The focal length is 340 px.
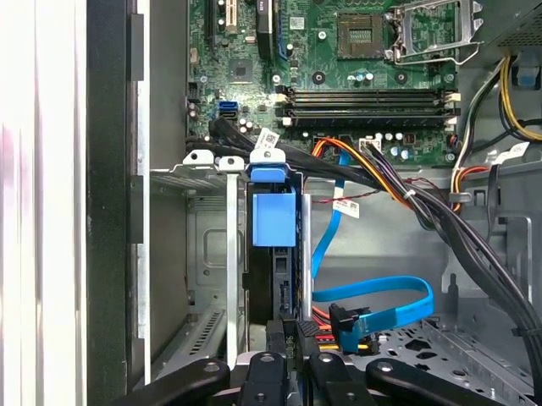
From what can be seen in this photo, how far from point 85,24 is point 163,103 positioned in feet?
0.258

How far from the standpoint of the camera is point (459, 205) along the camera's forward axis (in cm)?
27.6

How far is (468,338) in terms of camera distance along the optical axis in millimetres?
284

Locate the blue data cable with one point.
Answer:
(386, 319)

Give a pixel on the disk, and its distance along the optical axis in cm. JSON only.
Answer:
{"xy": [275, 255], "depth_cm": 17.0}

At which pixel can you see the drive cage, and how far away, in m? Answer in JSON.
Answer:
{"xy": [216, 255], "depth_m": 0.322}

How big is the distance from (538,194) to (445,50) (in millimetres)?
154

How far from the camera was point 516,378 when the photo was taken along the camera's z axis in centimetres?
21.2

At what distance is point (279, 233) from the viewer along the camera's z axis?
6.47 inches

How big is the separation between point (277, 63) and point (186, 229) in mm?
176

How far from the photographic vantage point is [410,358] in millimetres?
248

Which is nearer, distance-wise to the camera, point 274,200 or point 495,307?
point 274,200

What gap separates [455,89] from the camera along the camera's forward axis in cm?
29.3

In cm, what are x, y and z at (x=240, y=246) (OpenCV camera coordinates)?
(-1.5, 2.0, 17.2)

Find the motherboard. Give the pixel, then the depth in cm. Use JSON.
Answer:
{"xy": [356, 76], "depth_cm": 30.4}

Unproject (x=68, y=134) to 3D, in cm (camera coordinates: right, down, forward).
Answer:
(-20.0, -7.4, 33.1)

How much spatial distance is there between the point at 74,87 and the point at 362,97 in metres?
0.280

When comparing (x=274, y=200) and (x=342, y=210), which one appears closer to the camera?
(x=274, y=200)

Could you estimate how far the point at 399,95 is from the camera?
0.297 metres

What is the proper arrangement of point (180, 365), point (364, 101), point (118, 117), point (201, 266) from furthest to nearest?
point (201, 266), point (364, 101), point (180, 365), point (118, 117)

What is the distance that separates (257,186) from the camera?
0.170m
